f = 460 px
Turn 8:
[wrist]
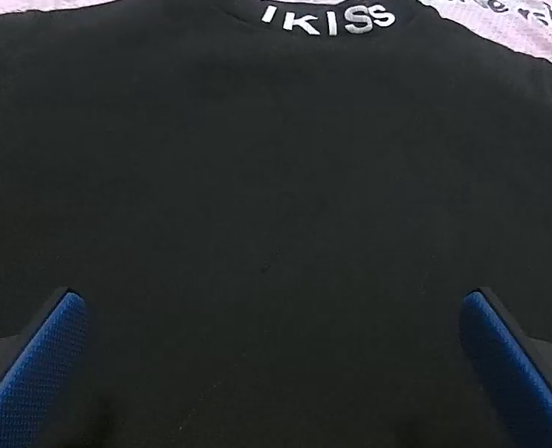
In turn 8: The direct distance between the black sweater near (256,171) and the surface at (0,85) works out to 137 millimeters.
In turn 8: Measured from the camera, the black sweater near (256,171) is 201 millimeters away.
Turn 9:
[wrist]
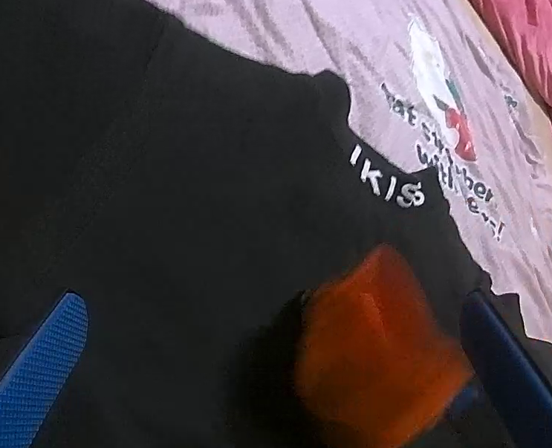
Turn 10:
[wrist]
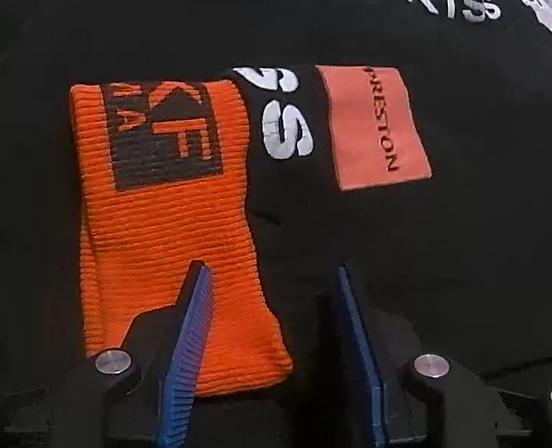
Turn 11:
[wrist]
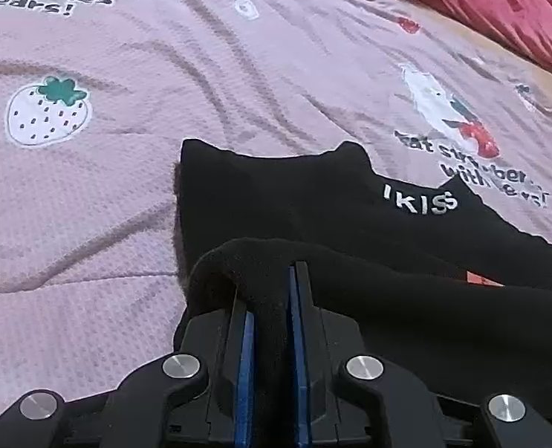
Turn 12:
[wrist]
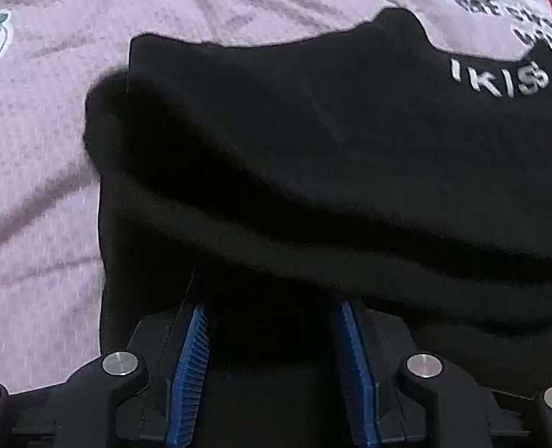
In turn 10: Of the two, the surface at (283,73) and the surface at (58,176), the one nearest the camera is the surface at (58,176).
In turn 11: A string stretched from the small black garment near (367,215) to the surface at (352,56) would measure 269 millimeters.
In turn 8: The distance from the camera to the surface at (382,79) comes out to 246 millimeters.
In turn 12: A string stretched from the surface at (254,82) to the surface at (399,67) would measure 90 millimeters.
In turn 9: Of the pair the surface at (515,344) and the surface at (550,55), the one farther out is the surface at (550,55).
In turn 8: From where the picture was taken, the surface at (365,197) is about 203 millimeters away.
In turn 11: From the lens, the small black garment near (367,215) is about 353 millimeters away.
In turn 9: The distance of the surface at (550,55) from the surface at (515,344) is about 1187 millimeters.
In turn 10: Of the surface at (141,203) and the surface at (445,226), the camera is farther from the surface at (445,226).
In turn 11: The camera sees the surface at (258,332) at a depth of 103 millimeters.
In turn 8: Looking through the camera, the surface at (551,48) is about 314 millimeters away.
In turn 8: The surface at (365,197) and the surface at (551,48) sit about 257 millimeters from each other.
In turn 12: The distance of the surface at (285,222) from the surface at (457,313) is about 74 millimeters.
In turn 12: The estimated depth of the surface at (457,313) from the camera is 153 millimeters.
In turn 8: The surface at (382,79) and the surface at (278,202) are 106 millimeters apart.
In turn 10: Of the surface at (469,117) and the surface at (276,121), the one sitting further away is the surface at (469,117).
